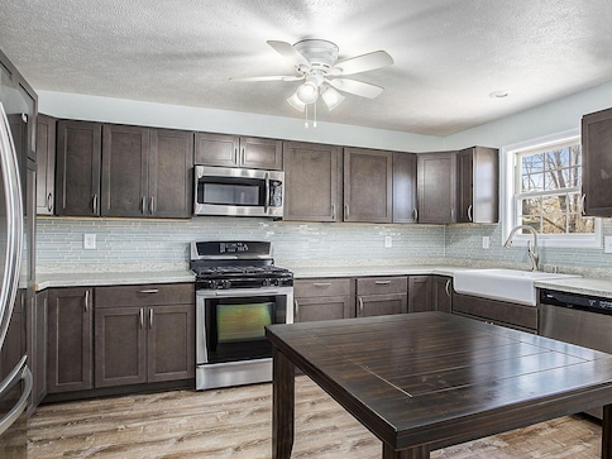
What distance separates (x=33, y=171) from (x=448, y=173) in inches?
139

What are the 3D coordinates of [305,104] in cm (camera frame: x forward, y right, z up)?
(305, 0, 86)

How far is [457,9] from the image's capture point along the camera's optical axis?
2284 mm

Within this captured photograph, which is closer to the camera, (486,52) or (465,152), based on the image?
(486,52)

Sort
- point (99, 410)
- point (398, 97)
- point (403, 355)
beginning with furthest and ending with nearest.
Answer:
point (398, 97) → point (99, 410) → point (403, 355)

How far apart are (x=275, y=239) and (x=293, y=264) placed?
0.32 metres

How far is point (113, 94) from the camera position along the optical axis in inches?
150

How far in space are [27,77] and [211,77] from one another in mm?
1392

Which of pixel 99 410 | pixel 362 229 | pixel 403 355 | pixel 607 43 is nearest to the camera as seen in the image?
pixel 403 355

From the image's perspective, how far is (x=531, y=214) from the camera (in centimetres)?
399

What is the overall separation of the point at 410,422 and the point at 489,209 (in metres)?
3.66

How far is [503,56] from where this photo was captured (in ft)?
9.28

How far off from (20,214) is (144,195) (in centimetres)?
224

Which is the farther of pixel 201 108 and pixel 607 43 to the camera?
pixel 201 108

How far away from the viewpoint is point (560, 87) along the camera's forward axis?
3338mm

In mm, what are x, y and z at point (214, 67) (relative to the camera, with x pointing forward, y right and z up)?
(3162, -638, 1136)

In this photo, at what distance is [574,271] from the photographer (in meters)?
3.39

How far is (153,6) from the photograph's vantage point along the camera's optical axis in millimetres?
2365

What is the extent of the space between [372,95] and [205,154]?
160cm

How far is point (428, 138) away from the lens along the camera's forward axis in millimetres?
5020

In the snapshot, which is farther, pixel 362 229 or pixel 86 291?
pixel 362 229

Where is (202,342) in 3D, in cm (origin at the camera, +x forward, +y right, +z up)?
(344, -80, -88)

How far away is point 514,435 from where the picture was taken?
2529mm
